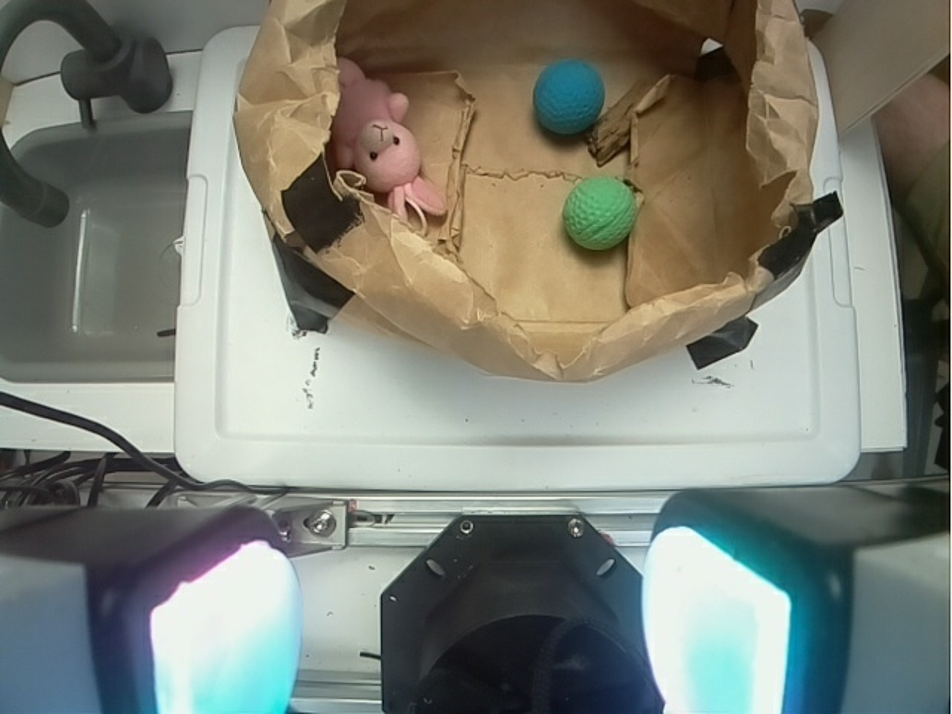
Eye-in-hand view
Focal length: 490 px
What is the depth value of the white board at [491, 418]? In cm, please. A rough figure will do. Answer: 29 cm
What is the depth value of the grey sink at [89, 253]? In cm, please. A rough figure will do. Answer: 32 cm
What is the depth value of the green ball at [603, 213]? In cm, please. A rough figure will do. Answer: 26 cm
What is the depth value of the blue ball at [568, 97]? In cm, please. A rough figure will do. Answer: 27 cm
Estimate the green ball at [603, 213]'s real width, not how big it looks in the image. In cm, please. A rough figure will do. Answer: 4 cm
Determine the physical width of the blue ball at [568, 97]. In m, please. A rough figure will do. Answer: 0.04 m
